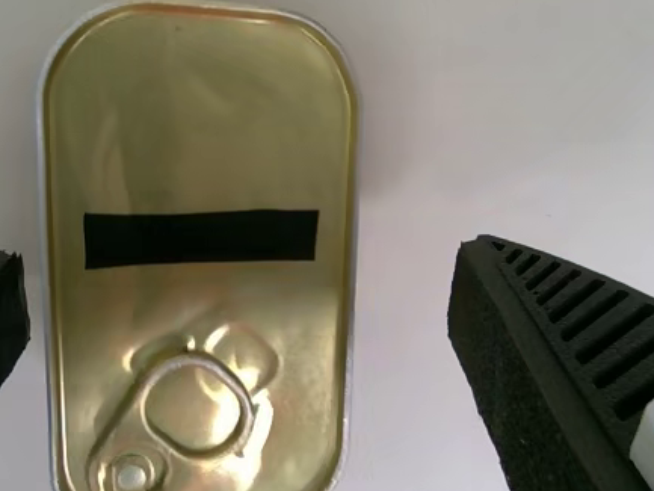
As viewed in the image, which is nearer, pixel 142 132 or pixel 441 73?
pixel 142 132

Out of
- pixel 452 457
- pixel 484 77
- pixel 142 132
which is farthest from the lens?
pixel 452 457

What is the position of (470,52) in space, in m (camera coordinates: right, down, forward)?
(0.040, -0.055, 0.166)

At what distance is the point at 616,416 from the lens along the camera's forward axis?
7.7 centimetres

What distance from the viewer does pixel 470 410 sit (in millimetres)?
191

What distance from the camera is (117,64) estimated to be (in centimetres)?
9.6

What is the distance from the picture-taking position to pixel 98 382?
101 millimetres

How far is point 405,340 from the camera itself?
0.585 ft

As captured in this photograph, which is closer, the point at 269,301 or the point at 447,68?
the point at 269,301

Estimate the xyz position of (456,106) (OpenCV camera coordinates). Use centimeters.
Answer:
(3.7, -4.0, 16.8)

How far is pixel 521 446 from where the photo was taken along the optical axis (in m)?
0.09

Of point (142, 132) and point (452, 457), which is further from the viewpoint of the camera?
point (452, 457)

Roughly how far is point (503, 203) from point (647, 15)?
7.4cm

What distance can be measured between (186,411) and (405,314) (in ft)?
0.28

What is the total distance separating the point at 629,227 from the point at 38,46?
182 mm

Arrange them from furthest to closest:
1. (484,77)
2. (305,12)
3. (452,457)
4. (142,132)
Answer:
1. (452,457)
2. (484,77)
3. (305,12)
4. (142,132)

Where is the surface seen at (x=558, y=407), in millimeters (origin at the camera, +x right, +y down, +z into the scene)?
(29, 21, 80)

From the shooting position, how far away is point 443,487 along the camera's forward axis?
194mm

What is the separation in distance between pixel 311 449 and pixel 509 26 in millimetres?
127

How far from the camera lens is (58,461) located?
3.96 inches

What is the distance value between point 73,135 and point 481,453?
0.524 feet

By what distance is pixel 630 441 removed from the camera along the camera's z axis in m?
0.07

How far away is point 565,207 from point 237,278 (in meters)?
0.12
